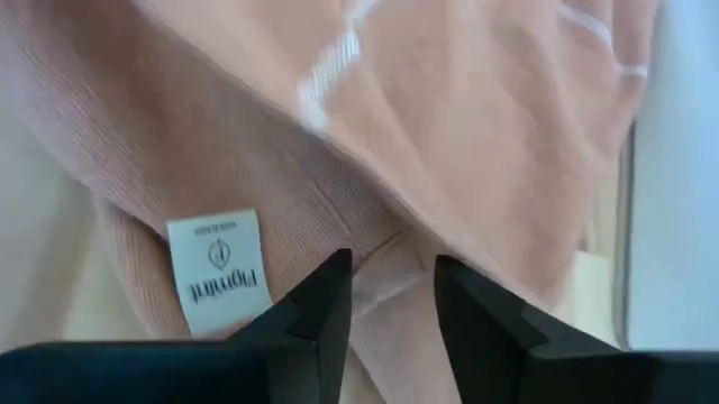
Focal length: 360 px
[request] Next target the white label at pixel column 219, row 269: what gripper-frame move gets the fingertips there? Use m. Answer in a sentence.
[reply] Expressed in the hand's own frame, the displacement to the white label at pixel column 219, row 269 is 0.053 m to the left, 0.001 m down and 0.001 m back.
